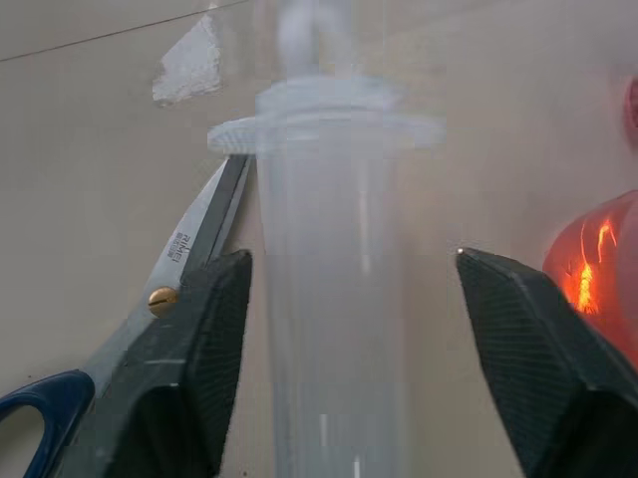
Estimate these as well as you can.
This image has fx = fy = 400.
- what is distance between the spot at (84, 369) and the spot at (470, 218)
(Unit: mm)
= 138
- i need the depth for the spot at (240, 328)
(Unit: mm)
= 88
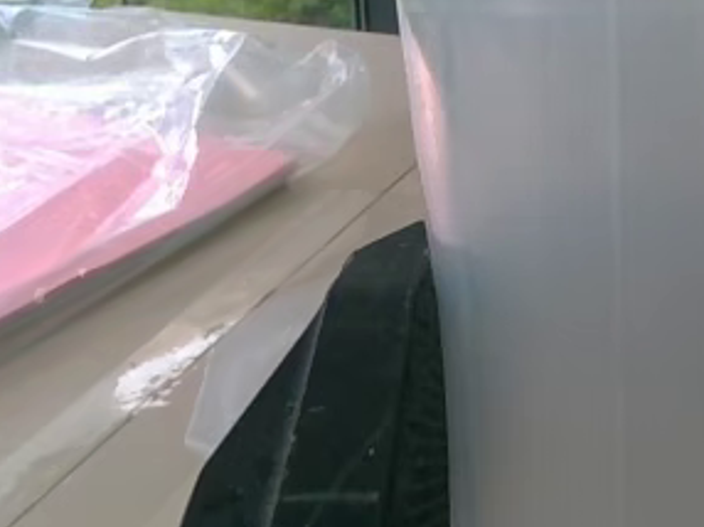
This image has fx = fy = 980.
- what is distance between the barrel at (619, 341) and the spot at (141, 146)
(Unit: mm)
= 405
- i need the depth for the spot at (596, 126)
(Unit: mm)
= 68
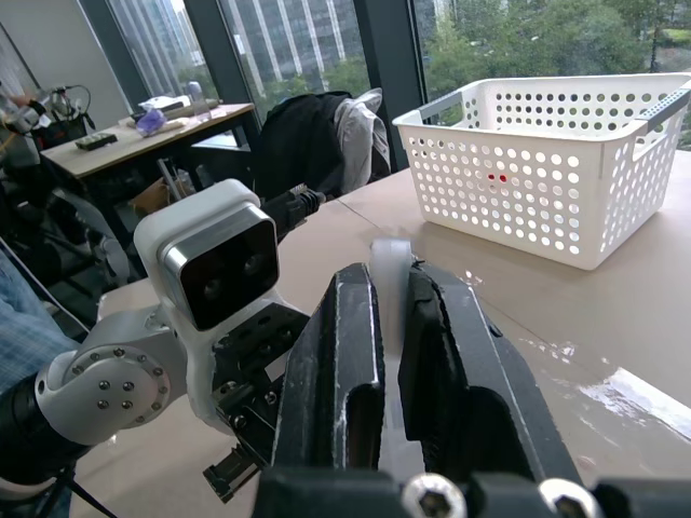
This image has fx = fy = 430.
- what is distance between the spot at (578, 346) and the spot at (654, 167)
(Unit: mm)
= 187
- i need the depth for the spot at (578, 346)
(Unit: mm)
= 312
